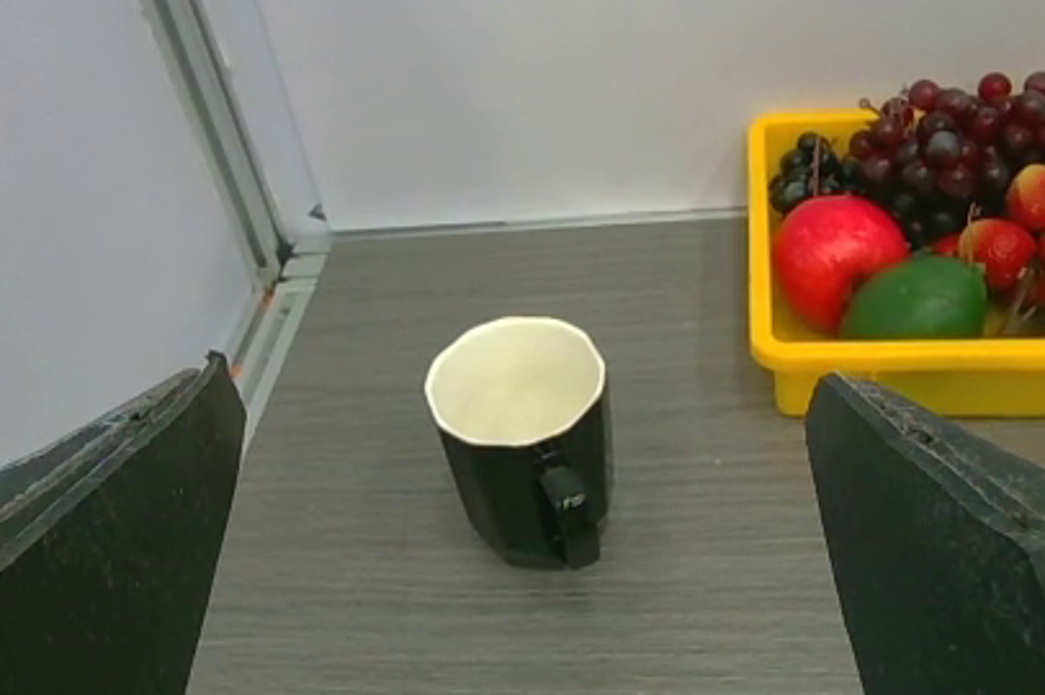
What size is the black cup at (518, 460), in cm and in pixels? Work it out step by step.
Actual size ≈ 12.1 cm
Opposite edges: (513, 317), (522, 564)
Size in pixels = √((522 - 513)² + (564 - 317)²) = 247 px
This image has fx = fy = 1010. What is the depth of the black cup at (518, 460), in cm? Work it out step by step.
Depth = focal length · actual size / size in pixels = 1010 · 12.1 / 247 = 49.5 cm
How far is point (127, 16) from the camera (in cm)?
63.7
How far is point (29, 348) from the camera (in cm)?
53.6
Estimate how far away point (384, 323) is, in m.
0.685
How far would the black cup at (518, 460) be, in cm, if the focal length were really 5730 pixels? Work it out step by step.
Depth = focal length · actual size / size in pixels = 5730 · 12.1 / 247 = 280.7 cm
